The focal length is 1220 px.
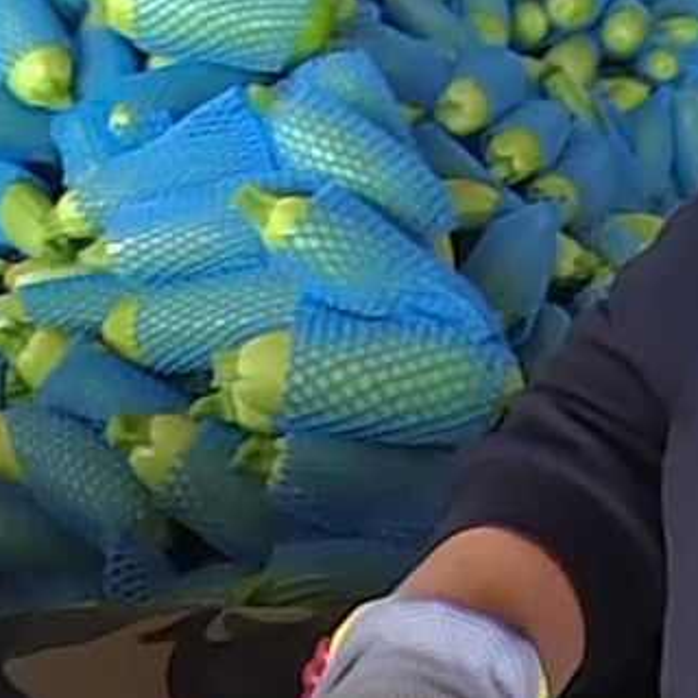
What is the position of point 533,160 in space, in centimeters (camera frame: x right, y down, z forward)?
(17.7, -18.3, 121.4)

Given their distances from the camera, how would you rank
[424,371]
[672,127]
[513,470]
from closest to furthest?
[513,470], [424,371], [672,127]

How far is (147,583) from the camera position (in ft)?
2.800

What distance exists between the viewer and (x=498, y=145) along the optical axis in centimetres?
119.8

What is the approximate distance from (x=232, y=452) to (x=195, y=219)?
0.601 ft

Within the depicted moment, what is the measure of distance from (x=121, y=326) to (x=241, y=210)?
0.492ft

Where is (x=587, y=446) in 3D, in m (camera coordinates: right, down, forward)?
(0.074, 0.031, 0.391)

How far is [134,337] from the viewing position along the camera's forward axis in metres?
0.948

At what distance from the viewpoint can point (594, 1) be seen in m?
1.739

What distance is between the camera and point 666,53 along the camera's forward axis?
1777 mm

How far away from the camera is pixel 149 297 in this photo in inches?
36.84

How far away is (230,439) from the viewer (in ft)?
2.843

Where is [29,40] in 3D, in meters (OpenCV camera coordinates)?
(-0.284, -0.274, 1.068)

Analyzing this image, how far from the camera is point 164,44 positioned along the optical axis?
1.037 meters

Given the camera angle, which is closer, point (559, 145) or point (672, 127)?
point (559, 145)

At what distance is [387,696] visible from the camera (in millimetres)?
290

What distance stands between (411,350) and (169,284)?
214mm

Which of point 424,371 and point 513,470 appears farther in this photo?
point 424,371

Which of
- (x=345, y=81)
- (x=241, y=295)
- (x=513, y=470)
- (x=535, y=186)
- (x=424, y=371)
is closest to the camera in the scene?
(x=513, y=470)

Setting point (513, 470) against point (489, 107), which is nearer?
point (513, 470)

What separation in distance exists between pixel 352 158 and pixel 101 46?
0.289 meters

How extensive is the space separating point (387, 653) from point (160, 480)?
22.08 inches

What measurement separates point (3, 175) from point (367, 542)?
1.665 ft
